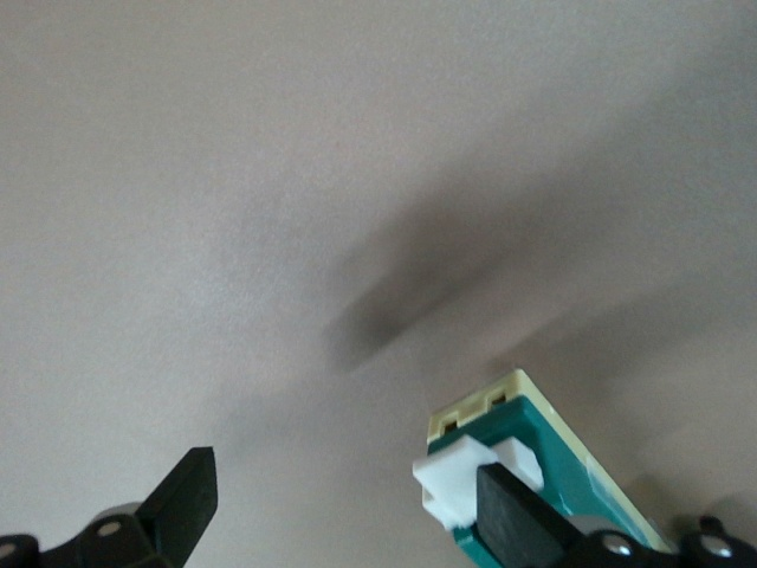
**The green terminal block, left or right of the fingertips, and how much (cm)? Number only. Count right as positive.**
5.5

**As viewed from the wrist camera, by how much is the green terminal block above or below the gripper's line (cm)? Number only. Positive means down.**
-1.7

